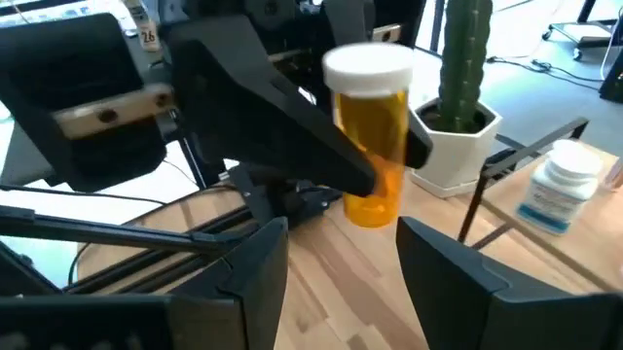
> To help a person at the camera spot the white bottle seen at [563, 184], should I tell them it's right or left of the white cap seen at [368, 67]?
Right
> Keeping the white cap seen at [368, 67] visible while masking the white bottle seen at [563, 184], from which side of the image should a card slide in: left or right?
Right
> Suppose a leash fixed at the camera lets a toy go as far as the white cap seen at [368, 67] at most. Could the toy get to the white bottle seen at [563, 184]?
No
